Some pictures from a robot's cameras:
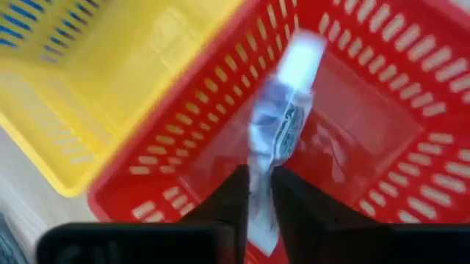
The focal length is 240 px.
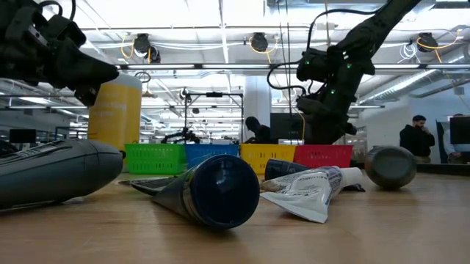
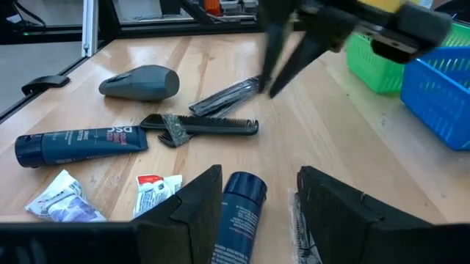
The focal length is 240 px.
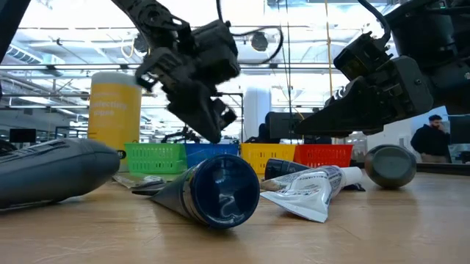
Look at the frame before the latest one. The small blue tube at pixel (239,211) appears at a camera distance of 14.2 cm.
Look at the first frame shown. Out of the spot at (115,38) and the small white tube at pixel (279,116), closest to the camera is the small white tube at pixel (279,116).
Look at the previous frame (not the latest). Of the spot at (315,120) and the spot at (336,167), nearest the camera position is the spot at (336,167).
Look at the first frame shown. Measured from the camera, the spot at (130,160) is 10.8 cm away.
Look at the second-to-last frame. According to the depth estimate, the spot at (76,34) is 51.7 cm from the camera.
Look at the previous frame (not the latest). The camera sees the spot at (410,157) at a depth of 21.0 cm.
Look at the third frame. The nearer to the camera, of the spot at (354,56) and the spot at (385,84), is the spot at (385,84).
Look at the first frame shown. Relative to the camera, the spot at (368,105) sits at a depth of 13.5 cm.
